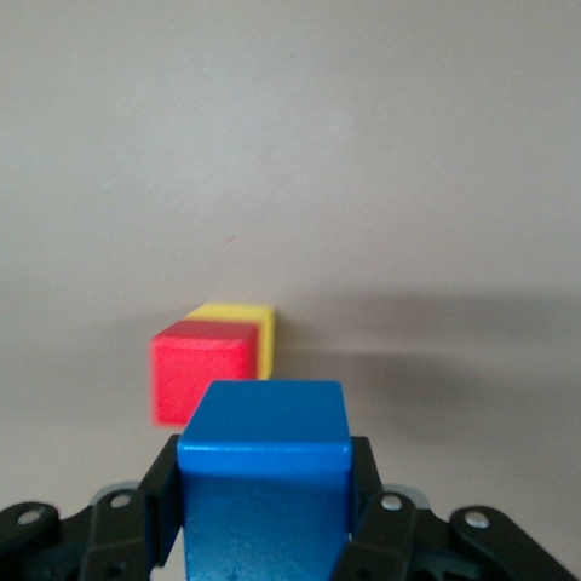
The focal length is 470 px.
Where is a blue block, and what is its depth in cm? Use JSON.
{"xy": [264, 450], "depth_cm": 13.3}
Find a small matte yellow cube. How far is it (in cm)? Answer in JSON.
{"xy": [260, 315], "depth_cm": 30.7}
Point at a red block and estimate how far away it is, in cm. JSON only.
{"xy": [194, 354], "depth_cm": 23.5}
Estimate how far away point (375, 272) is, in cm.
32.3
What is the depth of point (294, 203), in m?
0.320
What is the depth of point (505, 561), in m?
0.093
